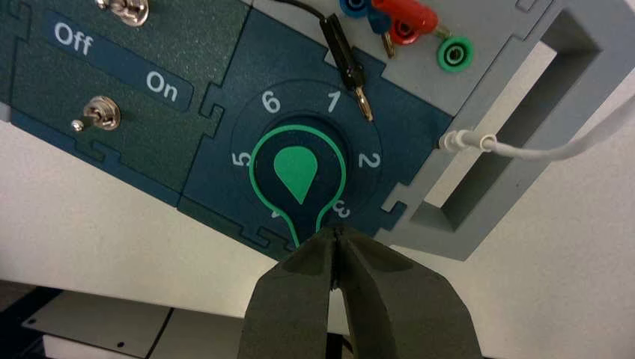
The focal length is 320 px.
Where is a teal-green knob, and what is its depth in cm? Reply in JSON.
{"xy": [299, 175], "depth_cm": 13.5}
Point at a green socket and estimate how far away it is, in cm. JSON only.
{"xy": [456, 53], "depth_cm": 13.1}
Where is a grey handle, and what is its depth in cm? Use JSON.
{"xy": [547, 112], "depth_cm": 13.4}
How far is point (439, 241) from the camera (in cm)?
16.0
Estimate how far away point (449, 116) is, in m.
0.139
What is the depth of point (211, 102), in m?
0.150
